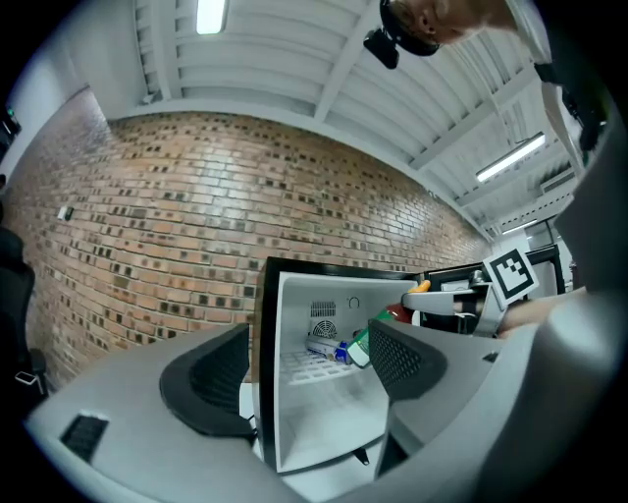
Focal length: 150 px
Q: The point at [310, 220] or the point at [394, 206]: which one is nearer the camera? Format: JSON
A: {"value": "point at [310, 220]"}
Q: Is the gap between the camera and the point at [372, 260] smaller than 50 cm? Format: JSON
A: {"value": false}
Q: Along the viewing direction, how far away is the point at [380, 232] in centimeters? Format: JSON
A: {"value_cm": 106.1}
